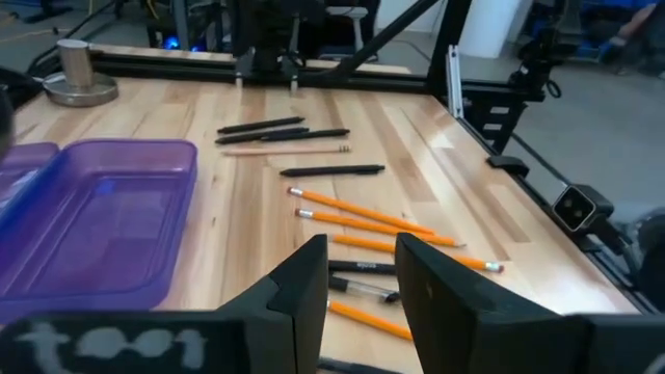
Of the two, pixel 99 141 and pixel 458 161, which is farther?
pixel 458 161

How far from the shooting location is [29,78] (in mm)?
509

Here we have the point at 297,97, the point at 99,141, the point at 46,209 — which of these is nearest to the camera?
the point at 46,209

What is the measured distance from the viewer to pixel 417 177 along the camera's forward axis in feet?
1.543

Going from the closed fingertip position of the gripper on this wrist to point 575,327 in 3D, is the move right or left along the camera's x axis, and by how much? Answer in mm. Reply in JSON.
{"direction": "right", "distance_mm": 18}

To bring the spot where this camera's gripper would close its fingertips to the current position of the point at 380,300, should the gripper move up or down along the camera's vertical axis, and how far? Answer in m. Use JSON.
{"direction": "down", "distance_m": 0.079}

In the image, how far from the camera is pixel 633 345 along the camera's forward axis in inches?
1.47

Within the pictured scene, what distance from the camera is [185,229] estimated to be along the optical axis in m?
0.338

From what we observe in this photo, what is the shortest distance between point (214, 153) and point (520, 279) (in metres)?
0.395

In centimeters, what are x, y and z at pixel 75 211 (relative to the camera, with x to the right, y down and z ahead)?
(-26.0, 2.1, 33.4)

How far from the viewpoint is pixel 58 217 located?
0.324 meters

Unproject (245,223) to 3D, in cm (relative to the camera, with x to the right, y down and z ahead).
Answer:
(-9.4, 3.5, 35.5)

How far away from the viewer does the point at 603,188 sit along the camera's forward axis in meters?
2.110

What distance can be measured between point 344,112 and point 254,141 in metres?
0.193

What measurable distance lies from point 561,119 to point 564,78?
1495 mm

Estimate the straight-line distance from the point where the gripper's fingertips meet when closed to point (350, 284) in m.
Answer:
0.203

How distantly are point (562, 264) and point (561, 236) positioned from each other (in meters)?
0.052

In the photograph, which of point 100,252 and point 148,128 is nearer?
point 100,252

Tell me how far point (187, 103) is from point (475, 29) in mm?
3812

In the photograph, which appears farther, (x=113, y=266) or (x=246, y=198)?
(x=246, y=198)

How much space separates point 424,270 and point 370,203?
0.329 meters

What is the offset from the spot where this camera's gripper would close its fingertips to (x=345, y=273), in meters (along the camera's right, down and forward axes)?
(0.000, 0.059, 0.209)

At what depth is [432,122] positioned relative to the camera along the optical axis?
0.626m

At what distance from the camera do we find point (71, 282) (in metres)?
0.272

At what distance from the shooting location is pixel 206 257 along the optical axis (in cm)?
31.3

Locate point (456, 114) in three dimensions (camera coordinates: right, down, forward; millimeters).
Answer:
(239, -149, 659)

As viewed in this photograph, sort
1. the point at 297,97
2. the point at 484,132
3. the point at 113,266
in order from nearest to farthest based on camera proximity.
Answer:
1. the point at 113,266
2. the point at 297,97
3. the point at 484,132
